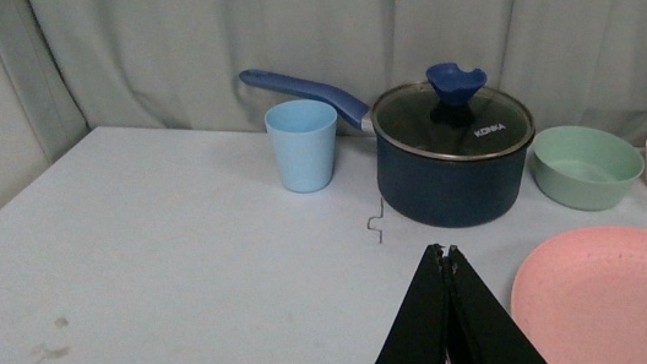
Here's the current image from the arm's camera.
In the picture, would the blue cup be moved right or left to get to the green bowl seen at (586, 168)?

right

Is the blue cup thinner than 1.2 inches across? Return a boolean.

false

